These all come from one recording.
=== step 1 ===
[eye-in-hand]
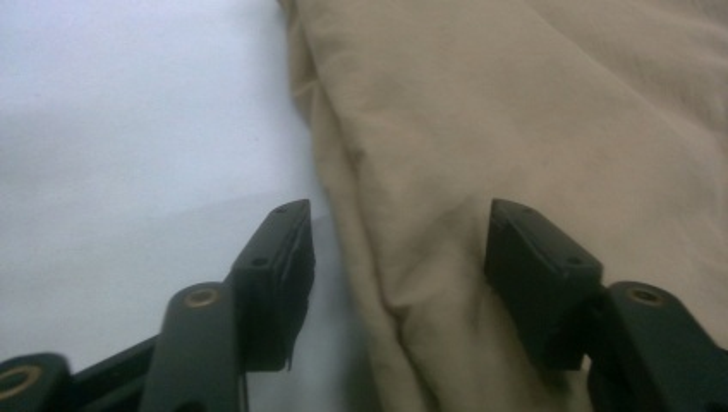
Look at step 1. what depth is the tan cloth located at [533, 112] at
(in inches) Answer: around 4.9 inches
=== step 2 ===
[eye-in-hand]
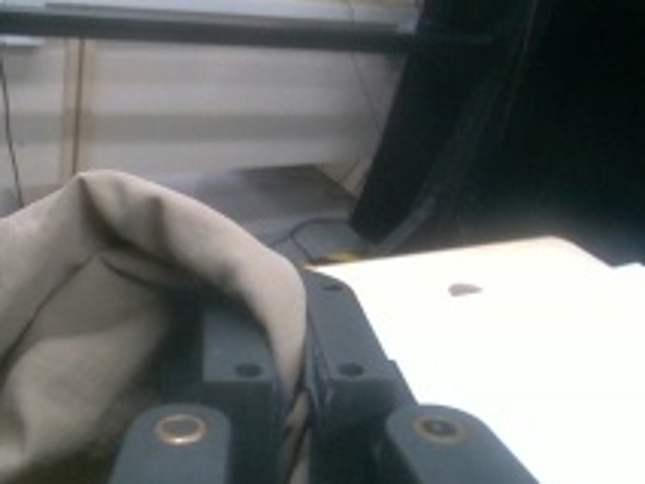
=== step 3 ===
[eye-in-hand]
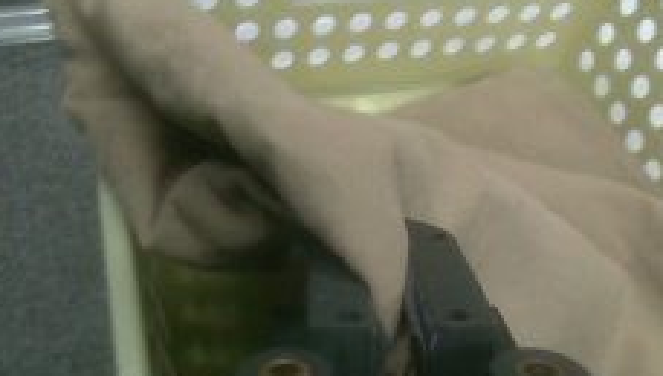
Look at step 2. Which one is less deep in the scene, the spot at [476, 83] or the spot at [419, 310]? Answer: the spot at [419, 310]
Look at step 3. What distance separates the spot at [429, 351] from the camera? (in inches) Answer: around 3.1 inches
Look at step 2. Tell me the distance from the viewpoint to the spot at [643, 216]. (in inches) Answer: around 59.9 inches
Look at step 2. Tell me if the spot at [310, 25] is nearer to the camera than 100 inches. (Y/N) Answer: Y
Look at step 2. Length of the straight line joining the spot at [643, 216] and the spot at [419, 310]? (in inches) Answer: around 42.6 inches
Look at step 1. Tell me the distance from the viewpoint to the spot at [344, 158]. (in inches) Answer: around 4.0 inches
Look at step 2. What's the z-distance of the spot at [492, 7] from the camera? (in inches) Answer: around 62.7 inches
